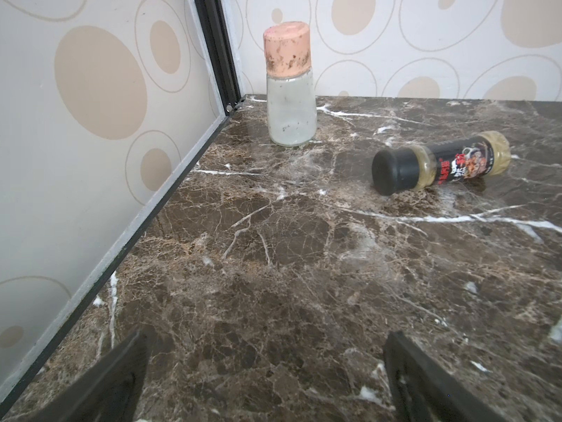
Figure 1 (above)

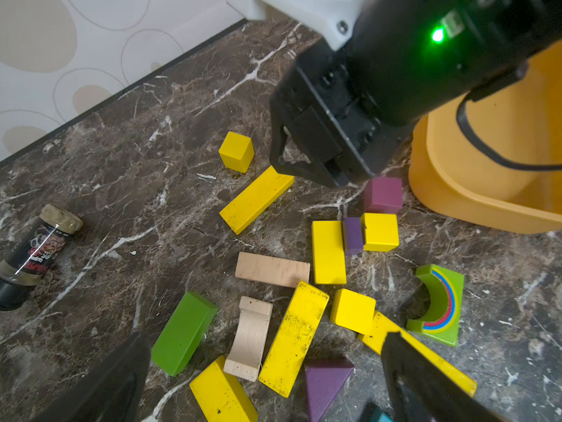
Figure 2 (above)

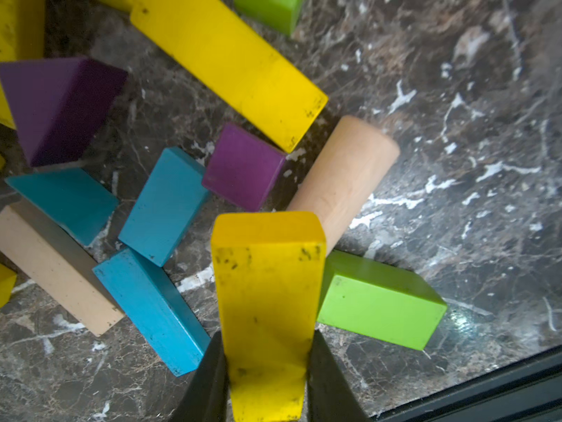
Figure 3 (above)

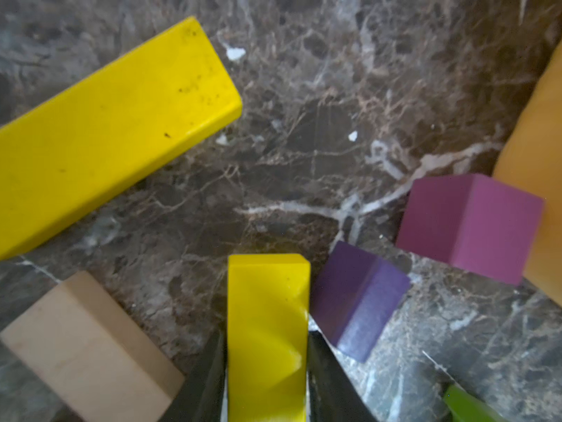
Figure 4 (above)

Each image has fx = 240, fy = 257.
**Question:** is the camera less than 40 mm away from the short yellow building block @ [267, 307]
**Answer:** No.

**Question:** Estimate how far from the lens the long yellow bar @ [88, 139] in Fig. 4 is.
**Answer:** 68 mm.

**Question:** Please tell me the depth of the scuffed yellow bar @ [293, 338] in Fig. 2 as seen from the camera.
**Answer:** 213 mm.

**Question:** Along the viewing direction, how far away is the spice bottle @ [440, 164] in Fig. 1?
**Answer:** 214 mm.

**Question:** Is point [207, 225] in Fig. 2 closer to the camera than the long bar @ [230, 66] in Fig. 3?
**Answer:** No.

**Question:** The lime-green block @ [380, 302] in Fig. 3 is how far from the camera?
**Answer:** 123 mm.

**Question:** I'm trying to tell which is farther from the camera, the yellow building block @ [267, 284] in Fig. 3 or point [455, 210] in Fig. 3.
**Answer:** Point [455, 210] in Fig. 3.

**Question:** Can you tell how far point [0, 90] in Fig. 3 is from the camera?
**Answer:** 104 mm.

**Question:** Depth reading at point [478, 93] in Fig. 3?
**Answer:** 123 mm.

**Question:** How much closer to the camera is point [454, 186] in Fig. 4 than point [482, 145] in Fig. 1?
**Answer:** 128 mm.

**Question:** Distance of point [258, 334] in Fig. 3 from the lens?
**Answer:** 72 mm.

